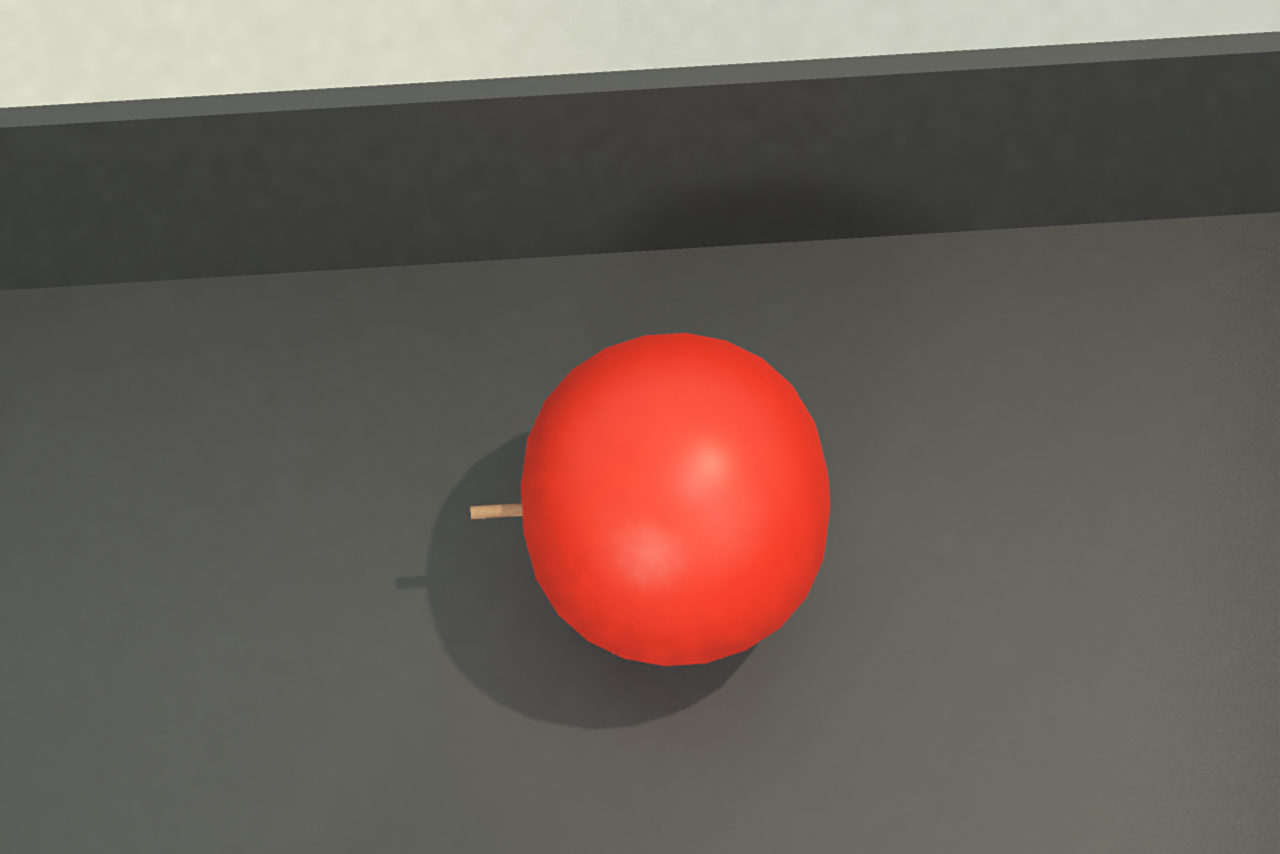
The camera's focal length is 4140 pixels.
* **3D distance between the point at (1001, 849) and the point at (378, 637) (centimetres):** 13.3
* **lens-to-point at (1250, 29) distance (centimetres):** 195.4
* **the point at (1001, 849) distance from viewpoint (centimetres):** 82.4
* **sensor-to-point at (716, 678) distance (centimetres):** 83.8
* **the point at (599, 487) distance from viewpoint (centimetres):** 79.0
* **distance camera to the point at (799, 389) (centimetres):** 86.4
